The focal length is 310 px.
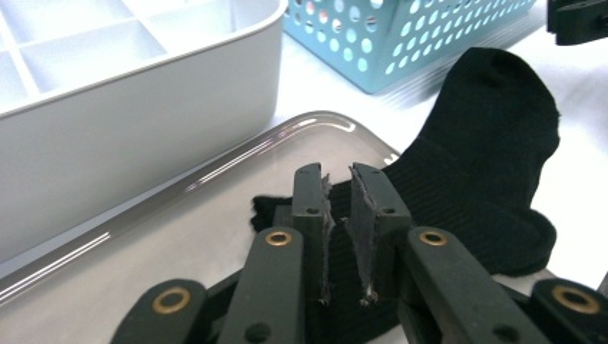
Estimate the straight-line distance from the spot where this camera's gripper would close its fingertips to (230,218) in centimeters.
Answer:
7.5

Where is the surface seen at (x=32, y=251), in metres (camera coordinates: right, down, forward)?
(-0.128, 0.037, 0.145)

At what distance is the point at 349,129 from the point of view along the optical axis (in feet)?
0.695

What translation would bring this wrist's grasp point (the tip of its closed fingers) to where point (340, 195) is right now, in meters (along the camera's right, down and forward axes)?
(0.011, 0.006, 0.065)

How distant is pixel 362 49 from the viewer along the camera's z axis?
0.218 metres

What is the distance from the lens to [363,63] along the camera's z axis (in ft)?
0.736

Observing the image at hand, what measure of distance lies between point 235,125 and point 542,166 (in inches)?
7.98

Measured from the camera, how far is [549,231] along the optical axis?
162mm

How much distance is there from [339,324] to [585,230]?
0.540ft

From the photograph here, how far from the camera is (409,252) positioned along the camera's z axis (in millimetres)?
69

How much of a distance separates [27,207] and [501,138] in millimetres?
260

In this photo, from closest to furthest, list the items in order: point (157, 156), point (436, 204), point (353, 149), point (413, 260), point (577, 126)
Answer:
1. point (413, 260)
2. point (157, 156)
3. point (436, 204)
4. point (353, 149)
5. point (577, 126)

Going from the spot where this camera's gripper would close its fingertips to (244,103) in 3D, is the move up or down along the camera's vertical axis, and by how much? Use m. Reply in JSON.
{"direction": "up", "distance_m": 0.045}

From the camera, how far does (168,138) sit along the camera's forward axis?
0.150 m

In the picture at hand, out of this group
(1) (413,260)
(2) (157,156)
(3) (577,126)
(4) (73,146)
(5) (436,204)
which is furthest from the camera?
(3) (577,126)

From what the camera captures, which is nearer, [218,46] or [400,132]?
[218,46]

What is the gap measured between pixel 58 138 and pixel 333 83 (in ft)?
0.595

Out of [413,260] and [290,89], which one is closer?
[413,260]

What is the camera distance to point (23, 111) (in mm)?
101

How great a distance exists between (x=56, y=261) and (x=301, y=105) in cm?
16.7

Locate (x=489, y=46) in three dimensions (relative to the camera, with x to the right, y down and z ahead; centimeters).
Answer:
(17.7, -12.0, 29.6)

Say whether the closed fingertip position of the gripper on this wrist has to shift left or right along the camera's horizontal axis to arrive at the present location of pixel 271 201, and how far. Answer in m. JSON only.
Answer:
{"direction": "left", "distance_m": 0.028}

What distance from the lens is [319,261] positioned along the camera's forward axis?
0.079 m

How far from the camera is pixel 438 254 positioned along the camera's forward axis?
6.5 cm

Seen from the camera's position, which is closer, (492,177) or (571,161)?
(492,177)

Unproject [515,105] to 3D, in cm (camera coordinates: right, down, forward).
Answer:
(15.4, -4.9, 22.6)
